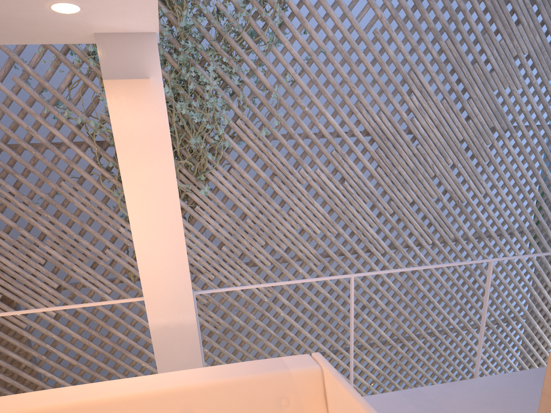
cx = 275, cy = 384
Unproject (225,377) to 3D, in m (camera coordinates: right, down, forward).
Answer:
(-0.13, -0.02, 1.14)

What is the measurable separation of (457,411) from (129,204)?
4.23ft

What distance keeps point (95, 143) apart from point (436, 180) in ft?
11.0

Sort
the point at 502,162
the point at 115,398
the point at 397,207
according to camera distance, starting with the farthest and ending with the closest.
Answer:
the point at 502,162, the point at 397,207, the point at 115,398

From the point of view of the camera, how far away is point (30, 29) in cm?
104

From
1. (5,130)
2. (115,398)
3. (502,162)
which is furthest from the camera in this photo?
(502,162)

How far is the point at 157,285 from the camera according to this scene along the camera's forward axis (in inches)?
53.2

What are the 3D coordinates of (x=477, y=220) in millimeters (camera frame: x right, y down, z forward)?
(1618, -1316, 3545)

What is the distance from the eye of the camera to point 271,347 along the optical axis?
330 cm

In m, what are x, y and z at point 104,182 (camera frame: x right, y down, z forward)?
(-1.47, -1.74, 3.81)

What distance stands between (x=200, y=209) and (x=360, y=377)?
1800 mm

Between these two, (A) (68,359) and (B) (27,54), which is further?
(B) (27,54)

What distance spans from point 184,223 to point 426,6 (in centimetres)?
313

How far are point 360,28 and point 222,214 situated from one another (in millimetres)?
1387

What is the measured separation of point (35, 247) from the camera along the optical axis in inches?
101

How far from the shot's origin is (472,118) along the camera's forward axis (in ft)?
10.4

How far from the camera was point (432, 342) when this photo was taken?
12.4 feet

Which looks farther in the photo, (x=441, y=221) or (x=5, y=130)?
(x=441, y=221)

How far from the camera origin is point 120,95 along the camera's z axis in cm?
115

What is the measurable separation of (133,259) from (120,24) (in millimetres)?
1795

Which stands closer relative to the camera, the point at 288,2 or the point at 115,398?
the point at 115,398

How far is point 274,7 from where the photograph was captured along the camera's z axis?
99.1 inches

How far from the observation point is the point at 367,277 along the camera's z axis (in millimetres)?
3348
